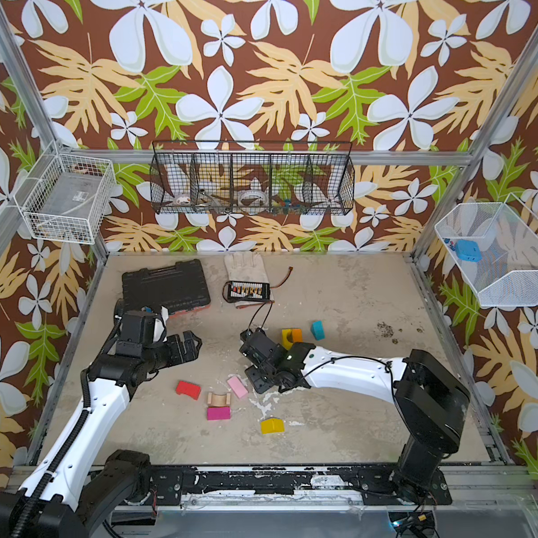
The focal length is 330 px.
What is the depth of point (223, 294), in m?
1.089
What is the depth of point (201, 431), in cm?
83.9
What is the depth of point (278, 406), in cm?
87.6
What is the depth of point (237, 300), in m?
1.061
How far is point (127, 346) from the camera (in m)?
0.609
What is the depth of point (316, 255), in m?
1.250
